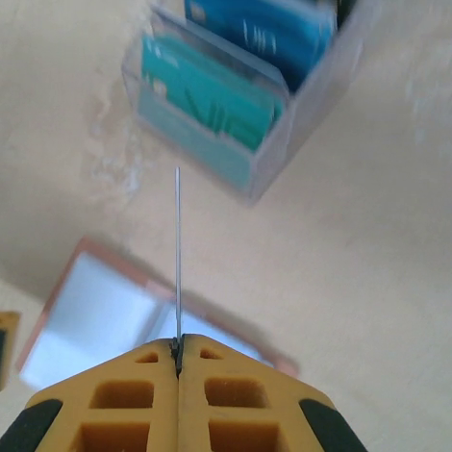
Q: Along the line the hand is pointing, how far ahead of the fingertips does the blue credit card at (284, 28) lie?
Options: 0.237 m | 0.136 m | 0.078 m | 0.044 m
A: 0.136 m
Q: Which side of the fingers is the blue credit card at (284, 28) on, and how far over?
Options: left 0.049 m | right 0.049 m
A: right 0.049 m
